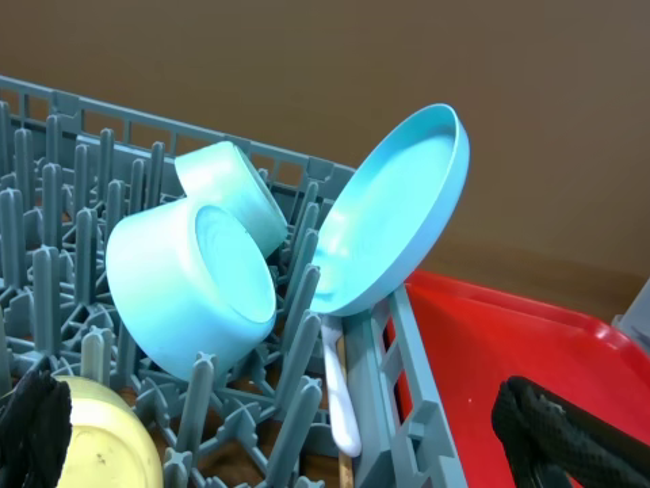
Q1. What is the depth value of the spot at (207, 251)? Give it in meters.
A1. 0.243 m.

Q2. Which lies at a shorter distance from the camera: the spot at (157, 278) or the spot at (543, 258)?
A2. The spot at (157, 278).

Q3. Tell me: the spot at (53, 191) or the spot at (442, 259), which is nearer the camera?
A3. The spot at (53, 191).

